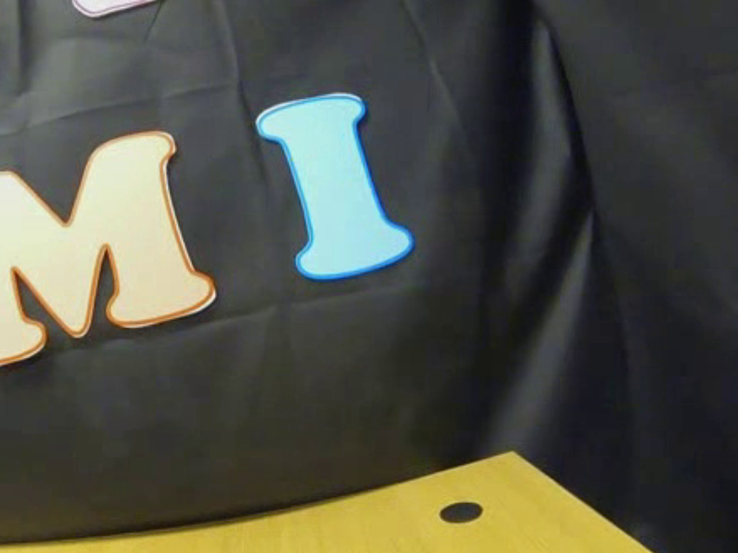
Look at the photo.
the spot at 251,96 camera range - 76.1 centimetres.
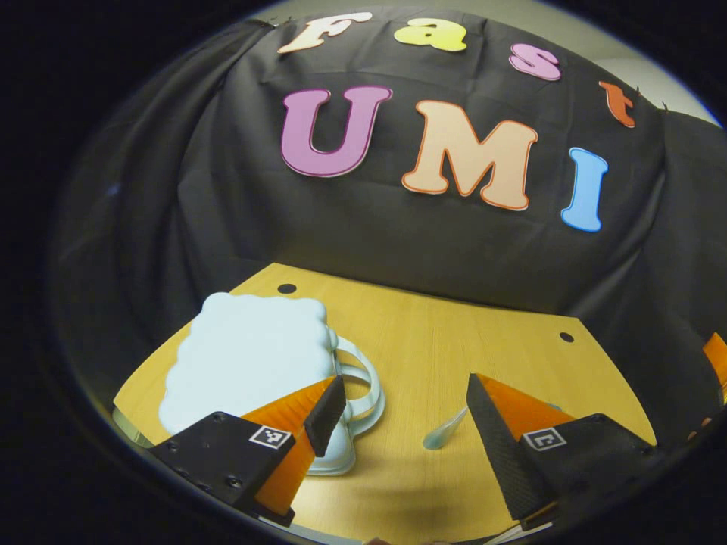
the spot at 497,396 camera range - 9.9 centimetres.
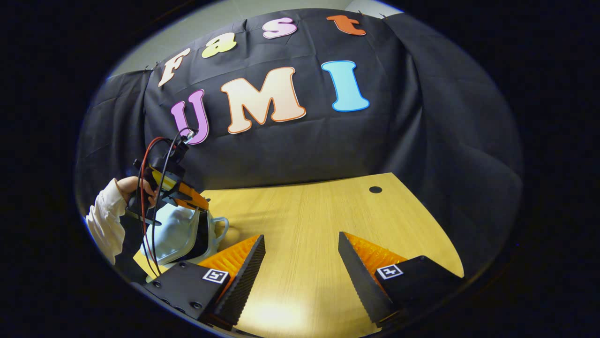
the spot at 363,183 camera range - 62.6 centimetres.
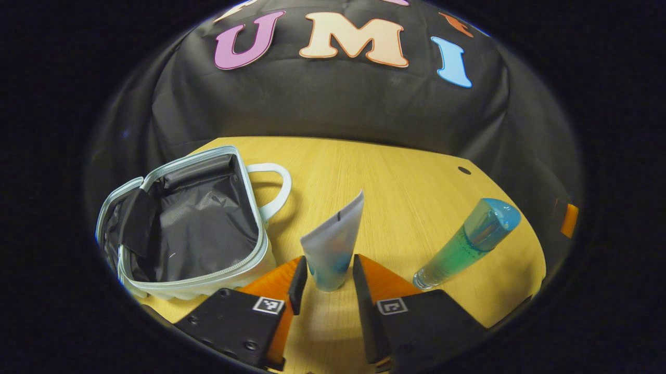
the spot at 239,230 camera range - 19.4 centimetres.
